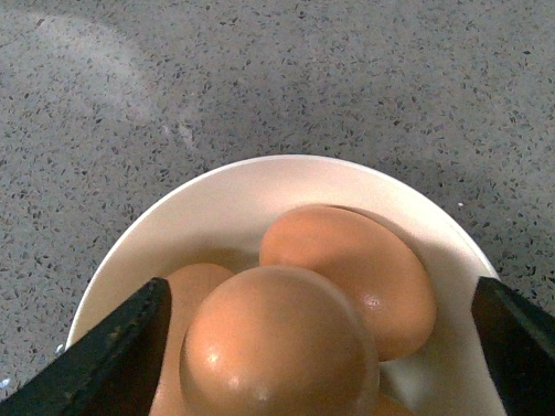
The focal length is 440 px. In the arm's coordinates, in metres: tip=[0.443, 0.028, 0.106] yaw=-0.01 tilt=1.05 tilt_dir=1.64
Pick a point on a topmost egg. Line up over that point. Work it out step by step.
Topmost egg: at (335, 242)
Spot straight below the gripper: (313, 290)
Gap right in the picture ≈ 0.007 m
Gap up in the picture ≈ 0.020 m
Picture right, in the arm's axes = (cos(yaw), sin(yaw)) = (cos(-0.01), sin(-0.01)) = (1.000, -0.010)
Picture up, in the arm's axes = (-sin(yaw), cos(yaw)) = (0.010, 1.000)
Move = gap right * picture right + gap up * picture up = 0.007 * (1.000, -0.010) + 0.020 * (0.010, 1.000) = (0.007, 0.020) m
Goal = tip + move = (0.443, 0.028) + (0.007, 0.020) = (0.450, 0.048) m
Distance to move = sqrt(0.007^2 + 0.020^2) = 0.021 m
Already lined up (within 0.02 m)? 0.021 >= 0.02, so no
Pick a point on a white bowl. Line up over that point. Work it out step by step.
White bowl: at (215, 219)
Spot straight below the gripper: (313, 290)
Gap right in the picture ≈ -0.031 m
Gap up in the picture ≈ 0.032 m
Picture right, in the arm's axes = (cos(yaw), sin(yaw)) = (cos(-0.01), sin(-0.01)) = (1.000, -0.010)
Picture up, in the arm's axes = (-sin(yaw), cos(yaw)) = (0.010, 1.000)
Move = gap right * picture right + gap up * picture up = -0.031 * (1.000, -0.010) + 0.032 * (0.010, 1.000) = (-0.031, 0.032) m
Goal = tip + move = (0.443, 0.028) + (-0.031, 0.032) = (0.412, 0.060) m
Distance to move = sqrt((-0.031)^2 + 0.032^2) = 0.045 m
Already lined up (within 0.02 m)? 0.045 >= 0.02, so no
